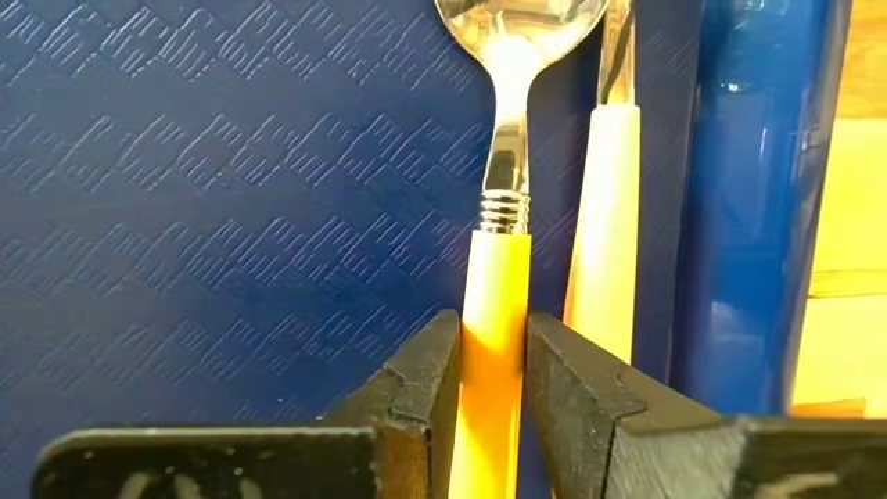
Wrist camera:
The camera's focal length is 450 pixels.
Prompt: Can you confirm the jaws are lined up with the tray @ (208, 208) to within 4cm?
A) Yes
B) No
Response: B

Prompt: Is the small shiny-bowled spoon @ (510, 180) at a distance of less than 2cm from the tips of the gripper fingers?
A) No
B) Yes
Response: A

